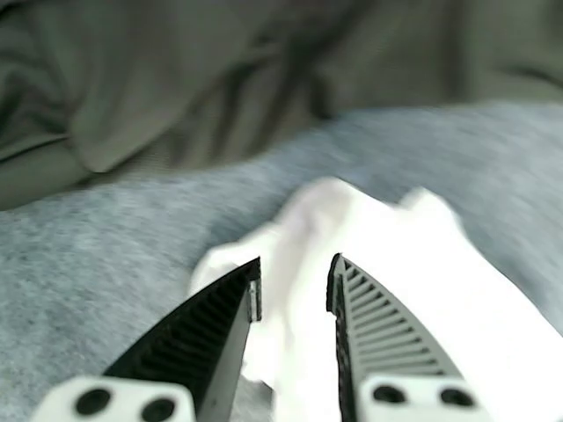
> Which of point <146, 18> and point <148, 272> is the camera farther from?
point <148, 272>
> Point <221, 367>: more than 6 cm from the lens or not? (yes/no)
yes
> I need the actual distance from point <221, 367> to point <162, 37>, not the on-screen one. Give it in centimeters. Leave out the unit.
12.0
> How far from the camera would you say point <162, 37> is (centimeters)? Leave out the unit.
15.0
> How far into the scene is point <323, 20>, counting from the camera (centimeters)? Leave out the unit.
15.5
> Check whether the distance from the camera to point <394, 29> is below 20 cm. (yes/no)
yes
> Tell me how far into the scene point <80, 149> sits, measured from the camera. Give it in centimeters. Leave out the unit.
15.6
